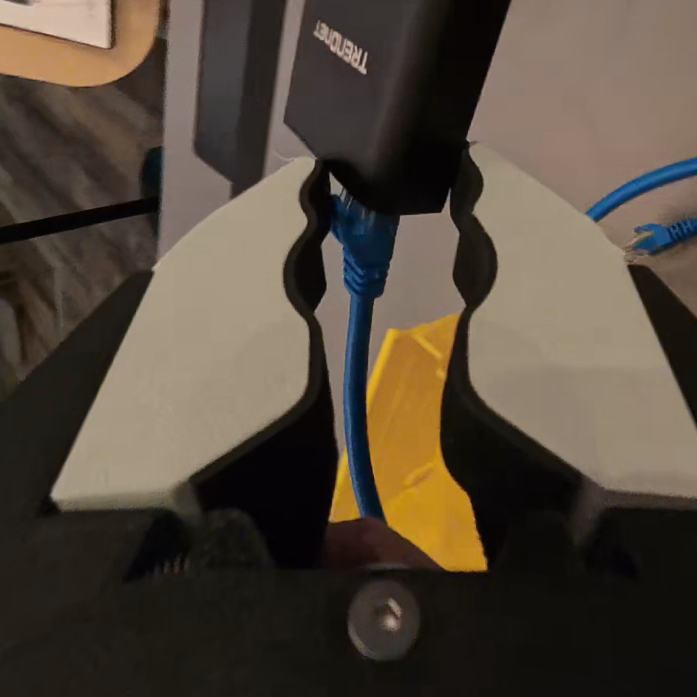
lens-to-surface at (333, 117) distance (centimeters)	11.6
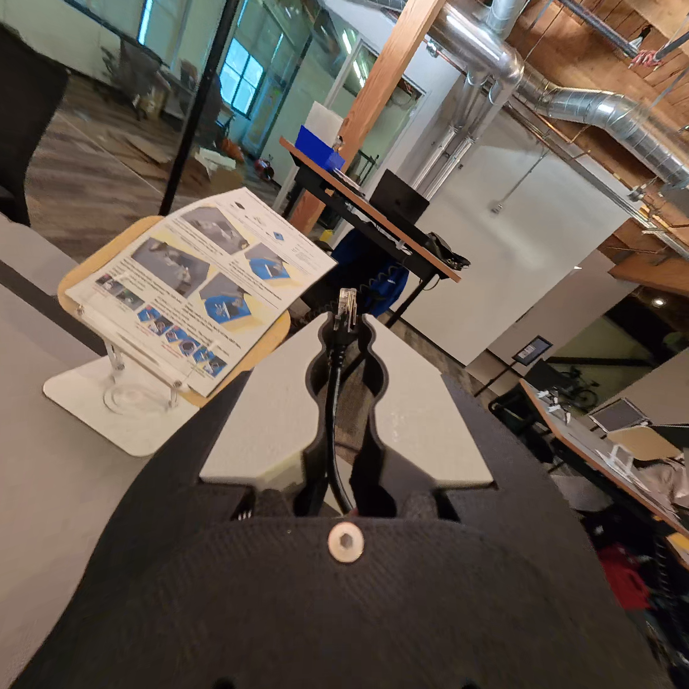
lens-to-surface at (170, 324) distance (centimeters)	50.0
